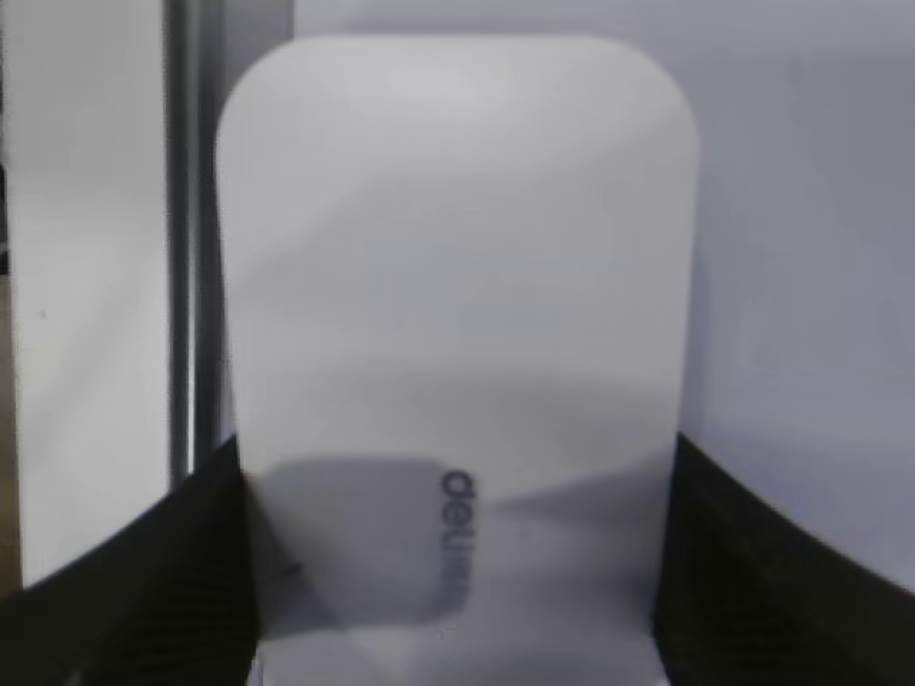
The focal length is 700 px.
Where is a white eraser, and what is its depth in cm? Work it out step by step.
Location: (458, 257)
Opposite edges: (230, 360), (684, 360)
Size in pixels = 684 − 230 = 454 px
True size ≈ 6.0 cm
Distance from the camera = focal length × true size / size in pixels = 700 × 6.0 / 454 = 9.3 cm
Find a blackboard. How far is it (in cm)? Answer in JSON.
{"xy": [801, 215], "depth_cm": 13.1}
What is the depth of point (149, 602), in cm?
7.1
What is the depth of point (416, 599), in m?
0.102
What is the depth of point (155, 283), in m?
0.130
